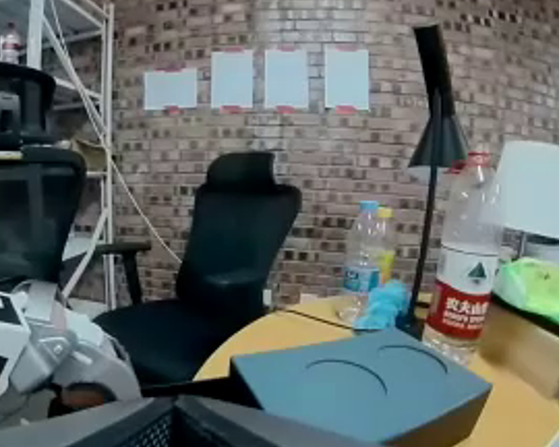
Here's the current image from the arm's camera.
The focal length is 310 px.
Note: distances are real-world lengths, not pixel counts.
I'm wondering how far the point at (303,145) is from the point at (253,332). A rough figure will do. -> 1.2 metres
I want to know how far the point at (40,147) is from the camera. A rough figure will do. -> 0.6 metres
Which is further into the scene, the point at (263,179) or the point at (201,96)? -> the point at (201,96)
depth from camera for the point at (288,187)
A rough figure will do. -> 1.2 metres
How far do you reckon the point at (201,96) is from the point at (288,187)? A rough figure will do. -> 0.7 metres
